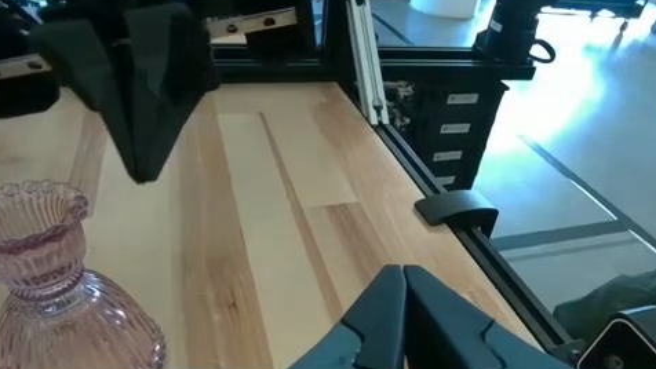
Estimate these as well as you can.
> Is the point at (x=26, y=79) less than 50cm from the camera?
yes
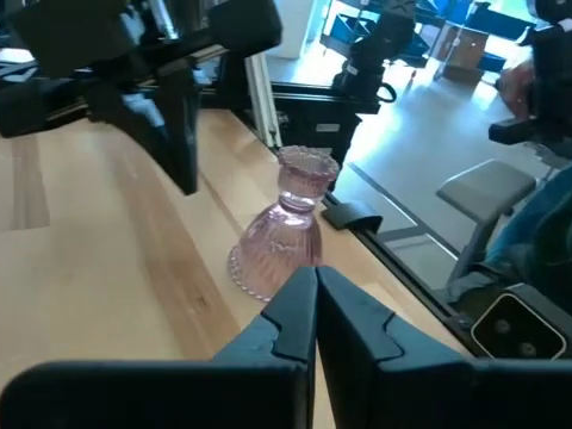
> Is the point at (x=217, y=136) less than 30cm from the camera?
no
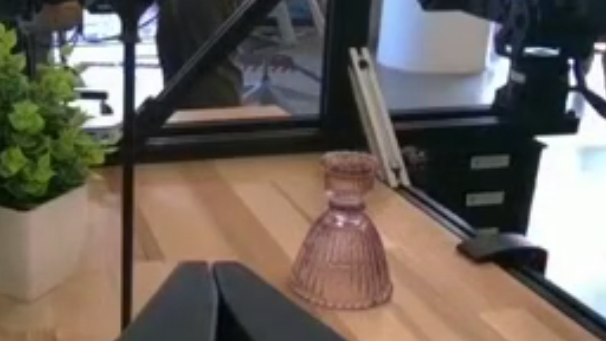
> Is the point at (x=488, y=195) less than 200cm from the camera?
yes
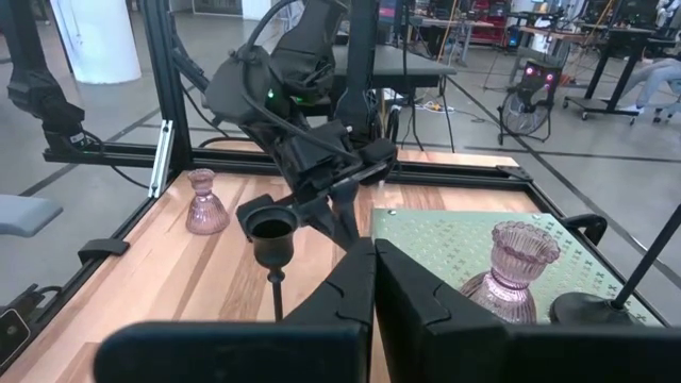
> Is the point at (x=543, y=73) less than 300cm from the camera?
no
